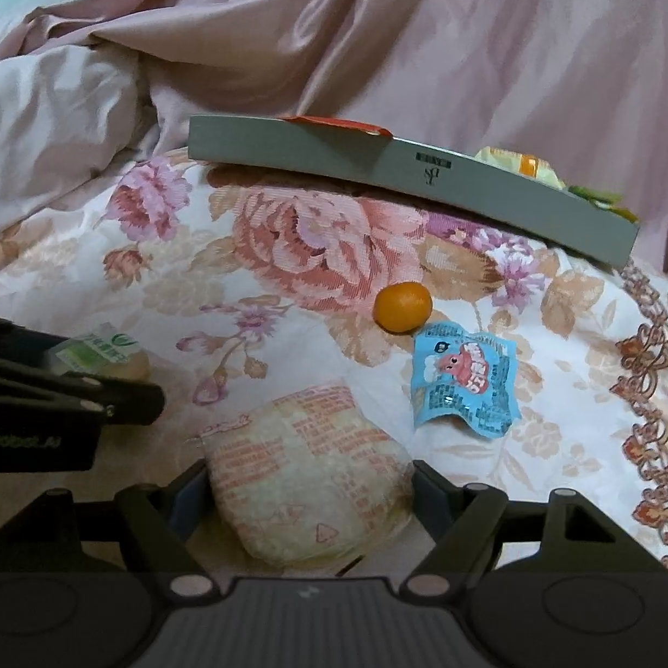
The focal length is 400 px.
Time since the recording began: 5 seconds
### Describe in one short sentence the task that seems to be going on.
Food items and packets seem to be getting picked up from a floral cloth, perhaps to go in the grey box.

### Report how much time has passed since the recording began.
5 seconds

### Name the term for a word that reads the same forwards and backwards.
A palindrome

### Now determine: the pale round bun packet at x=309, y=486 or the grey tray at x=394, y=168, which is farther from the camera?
grey tray

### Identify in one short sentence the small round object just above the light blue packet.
It is a small orange fruit that looks like a mandarin or kumquat.

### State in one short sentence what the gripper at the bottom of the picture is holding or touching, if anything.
It is holding a pale, rounded item in a clear wrapper with red print.

